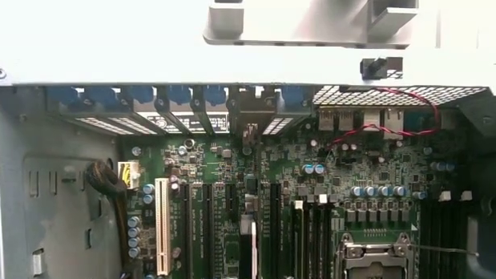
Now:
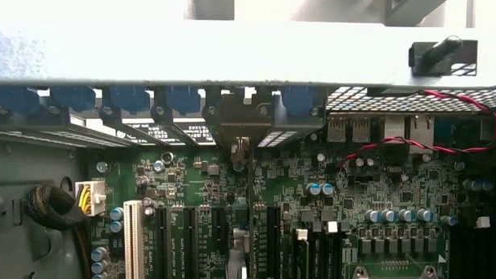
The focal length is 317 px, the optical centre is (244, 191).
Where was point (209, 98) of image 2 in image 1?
[231, 94]
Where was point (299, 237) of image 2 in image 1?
[296, 207]
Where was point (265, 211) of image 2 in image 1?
[269, 187]
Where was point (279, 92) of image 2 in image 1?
[279, 90]
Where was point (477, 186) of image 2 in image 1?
[441, 167]
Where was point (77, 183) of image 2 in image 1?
[119, 163]
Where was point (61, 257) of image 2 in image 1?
[106, 222]
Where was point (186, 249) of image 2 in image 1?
[204, 218]
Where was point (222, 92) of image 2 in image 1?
[240, 90]
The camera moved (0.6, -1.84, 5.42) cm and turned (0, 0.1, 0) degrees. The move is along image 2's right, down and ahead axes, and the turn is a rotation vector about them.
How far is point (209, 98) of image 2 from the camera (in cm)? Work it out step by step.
In image 1: (231, 94)
Lens distortion: small
Without the rotation = (231, 94) rotated by (0, -0.1, 0) degrees = (230, 94)
Shift in x = 230 - 209 = 21 px
Pixels from centre = 230 - 244 = -14 px
Depth = (focal length · move right - pixels from centre · move ahead) / shift = (317 · 0.6 - (-14) · 5.42) / 21 = (190.2 - (-75.88)) / 21 = 266.08 / 21 = 12.7 cm
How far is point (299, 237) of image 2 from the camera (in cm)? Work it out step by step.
In image 1: (296, 207)
Lens distortion: small
Without the rotation = (296, 207) rotated by (0, -0.1, 0) degrees = (295, 207)
Shift in y = 207 - 237 = -30 px
Pixels from centre = 207 - 191 = 16 px
Depth = (focal length · move down - pixels from centre · move ahead) / shift = (317 · (-1.84) - 16 · 5.42) / (-30) = (-583.28 - 86.72) / (-30) = -670 / (-30) = 22.3 cm
